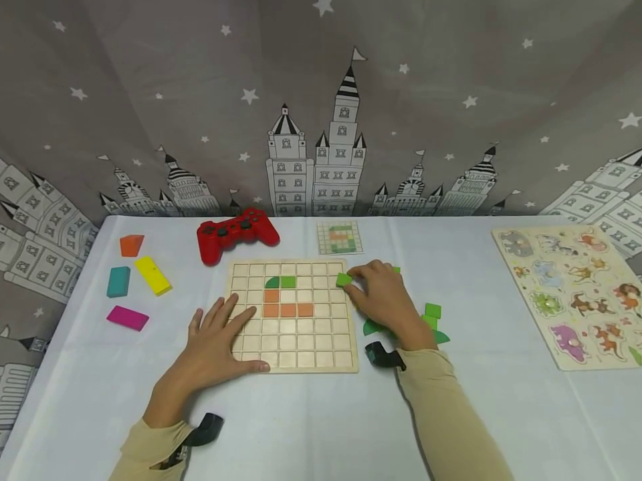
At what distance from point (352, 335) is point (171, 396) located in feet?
0.934

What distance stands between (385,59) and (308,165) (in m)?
0.249

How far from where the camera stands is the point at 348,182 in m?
0.678

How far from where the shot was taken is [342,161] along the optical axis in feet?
2.064

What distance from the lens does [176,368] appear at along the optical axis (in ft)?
1.421

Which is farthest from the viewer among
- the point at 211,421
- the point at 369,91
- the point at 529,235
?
the point at 529,235

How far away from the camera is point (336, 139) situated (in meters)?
0.582

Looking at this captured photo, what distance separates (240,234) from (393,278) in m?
0.291

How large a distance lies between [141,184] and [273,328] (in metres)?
0.402

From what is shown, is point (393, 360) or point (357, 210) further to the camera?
point (357, 210)

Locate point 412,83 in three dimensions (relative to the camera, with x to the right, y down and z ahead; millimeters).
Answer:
(130, -251, 473)

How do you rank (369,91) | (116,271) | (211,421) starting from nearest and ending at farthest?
(211,421) < (369,91) < (116,271)

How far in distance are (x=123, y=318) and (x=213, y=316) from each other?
0.155m

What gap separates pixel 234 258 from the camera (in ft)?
1.994

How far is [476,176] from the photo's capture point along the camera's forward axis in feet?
2.203

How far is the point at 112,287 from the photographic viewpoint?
21.59 inches

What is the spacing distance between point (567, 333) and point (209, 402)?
58.5cm

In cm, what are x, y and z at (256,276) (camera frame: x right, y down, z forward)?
(-12.0, 7.4, 58.6)

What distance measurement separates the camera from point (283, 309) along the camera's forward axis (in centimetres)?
55.4

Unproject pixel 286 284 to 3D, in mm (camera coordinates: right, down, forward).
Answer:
(-63, 89, 582)

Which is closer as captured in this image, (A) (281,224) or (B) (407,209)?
(A) (281,224)

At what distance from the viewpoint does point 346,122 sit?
551 mm

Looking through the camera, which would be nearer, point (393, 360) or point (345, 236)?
point (393, 360)
